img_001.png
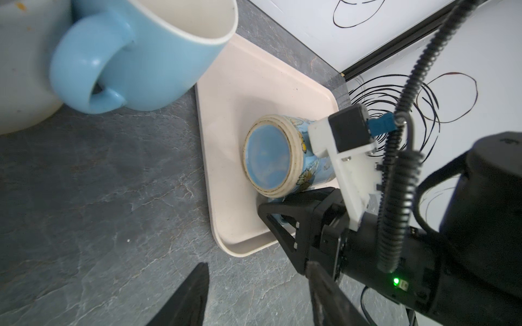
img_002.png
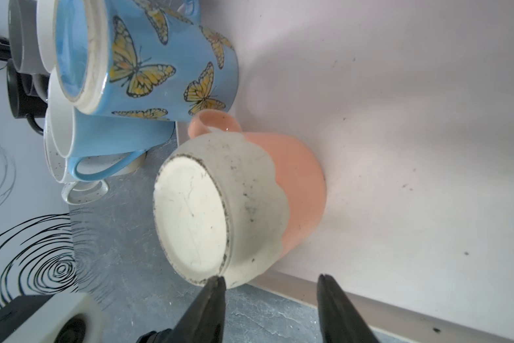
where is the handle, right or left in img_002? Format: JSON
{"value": "left"}
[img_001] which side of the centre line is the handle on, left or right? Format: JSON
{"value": "left"}
